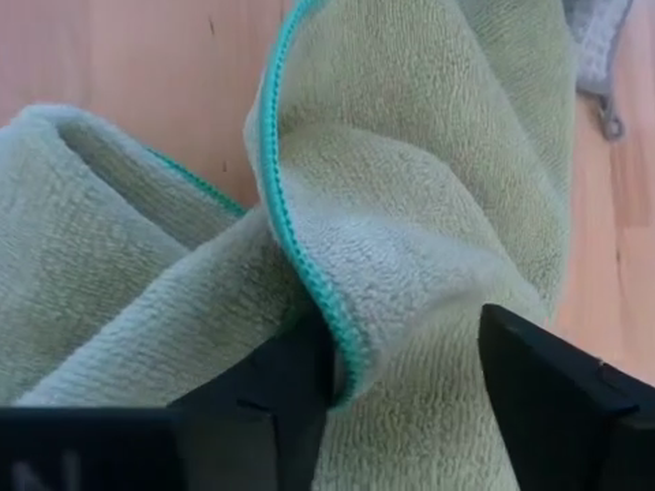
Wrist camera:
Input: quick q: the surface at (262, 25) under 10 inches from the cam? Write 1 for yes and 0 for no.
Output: 1
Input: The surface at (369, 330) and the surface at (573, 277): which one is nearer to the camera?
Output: surface at (369, 330)
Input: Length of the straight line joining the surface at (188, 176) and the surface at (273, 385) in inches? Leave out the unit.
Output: 3.5
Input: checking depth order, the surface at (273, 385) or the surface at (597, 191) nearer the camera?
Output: surface at (273, 385)
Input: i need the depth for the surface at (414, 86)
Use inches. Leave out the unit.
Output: 5.5
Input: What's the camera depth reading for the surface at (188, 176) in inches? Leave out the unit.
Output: 5.4
